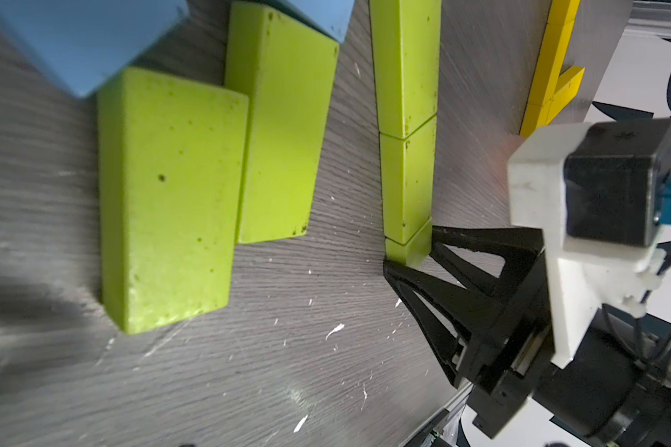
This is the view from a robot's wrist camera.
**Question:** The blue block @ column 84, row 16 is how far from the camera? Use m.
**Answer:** Approximately 0.063m.

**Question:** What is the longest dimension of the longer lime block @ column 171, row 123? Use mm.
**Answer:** Approximately 59mm.

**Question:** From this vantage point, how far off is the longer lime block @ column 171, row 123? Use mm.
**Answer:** Approximately 81mm.

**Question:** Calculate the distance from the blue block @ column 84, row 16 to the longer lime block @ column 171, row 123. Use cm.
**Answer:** Approximately 2.2cm.

